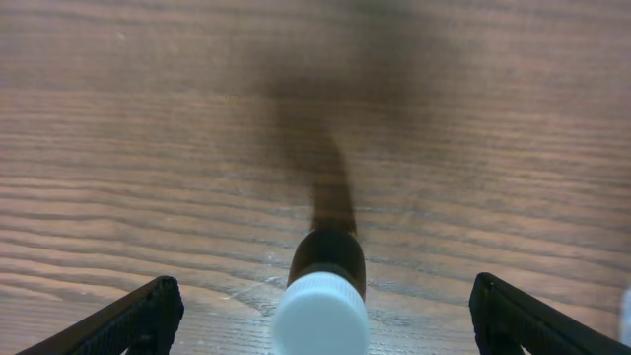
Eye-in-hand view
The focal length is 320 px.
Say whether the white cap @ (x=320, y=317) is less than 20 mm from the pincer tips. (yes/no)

yes

